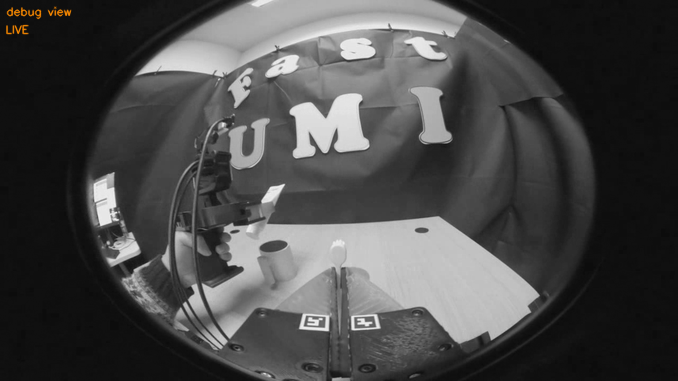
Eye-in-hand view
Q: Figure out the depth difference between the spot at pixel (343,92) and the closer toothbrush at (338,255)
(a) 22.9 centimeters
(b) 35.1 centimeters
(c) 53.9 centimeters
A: c
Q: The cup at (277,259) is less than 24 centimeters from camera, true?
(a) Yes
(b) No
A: b
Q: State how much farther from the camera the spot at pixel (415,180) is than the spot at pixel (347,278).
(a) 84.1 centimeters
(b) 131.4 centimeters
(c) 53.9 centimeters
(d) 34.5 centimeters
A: c
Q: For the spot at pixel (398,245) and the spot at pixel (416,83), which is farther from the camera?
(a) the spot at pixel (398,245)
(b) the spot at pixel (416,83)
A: b
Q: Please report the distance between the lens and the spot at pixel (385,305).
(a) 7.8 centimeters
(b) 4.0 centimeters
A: a
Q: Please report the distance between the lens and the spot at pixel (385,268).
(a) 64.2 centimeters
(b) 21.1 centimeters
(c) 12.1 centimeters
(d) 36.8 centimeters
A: d
